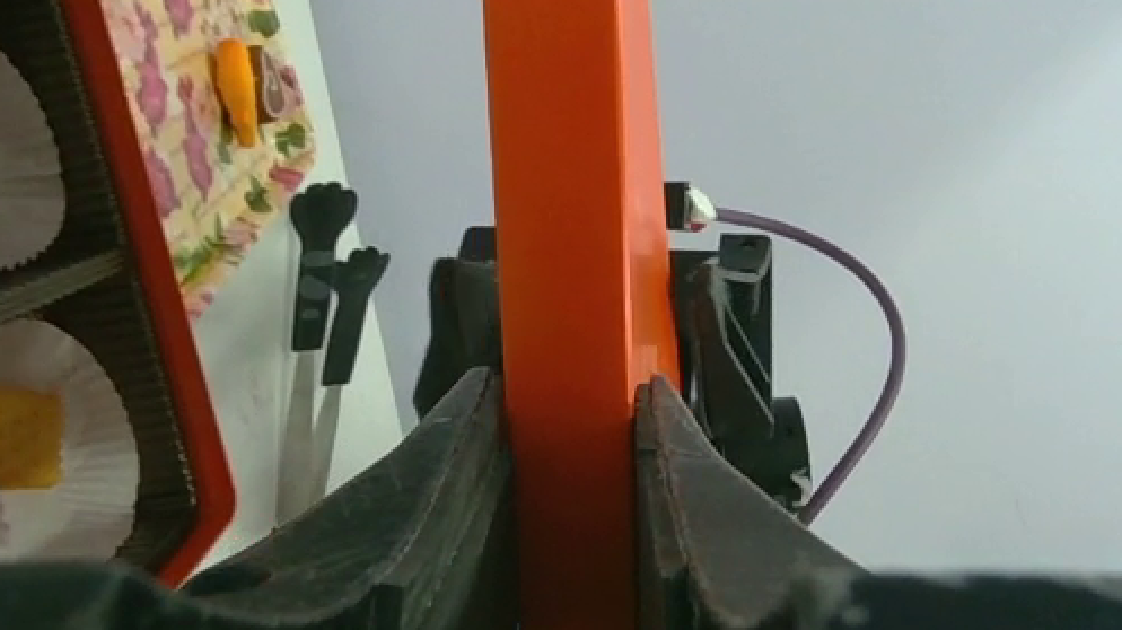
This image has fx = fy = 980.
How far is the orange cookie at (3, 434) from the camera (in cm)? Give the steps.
Real span ≈ 3.3 cm
Edges: (3, 387), (3, 488)
Span in pixels = 488 − 387 = 101 px
Depth = focal length × real span / span in pixels = 980 × 3.3 / 101 = 32.0 cm
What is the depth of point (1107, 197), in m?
0.817
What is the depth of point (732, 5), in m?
0.806
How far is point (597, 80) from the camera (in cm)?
11.0
